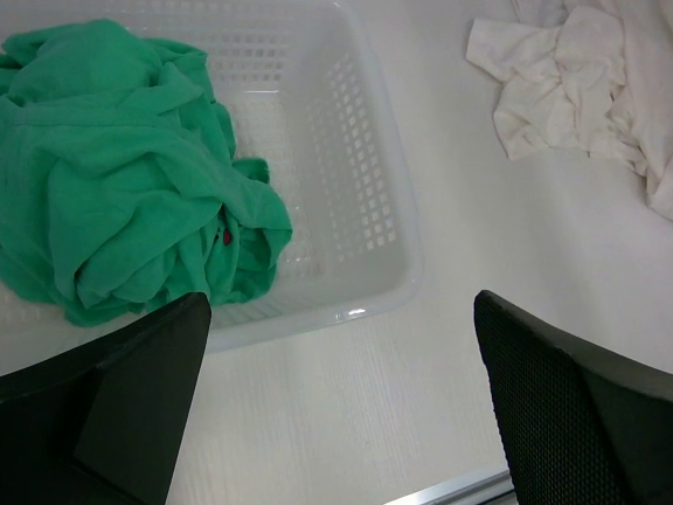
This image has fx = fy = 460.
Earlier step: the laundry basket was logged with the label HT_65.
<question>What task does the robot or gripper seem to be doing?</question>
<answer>Sorting or handling laundry</answer>
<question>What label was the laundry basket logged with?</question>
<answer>The laundry basket was logged with the label HT_65.</answer>
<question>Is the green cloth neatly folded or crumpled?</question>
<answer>Crumpled</answer>
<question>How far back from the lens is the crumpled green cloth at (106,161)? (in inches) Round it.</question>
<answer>Approx. 9 inches.</answer>
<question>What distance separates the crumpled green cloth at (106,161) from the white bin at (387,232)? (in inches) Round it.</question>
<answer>Approx. 8 inches.</answer>
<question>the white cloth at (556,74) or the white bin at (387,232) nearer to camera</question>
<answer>The white bin.</answer>
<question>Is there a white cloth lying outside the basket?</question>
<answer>Yes, a white cloth is lying on the table outside the basket.</answer>
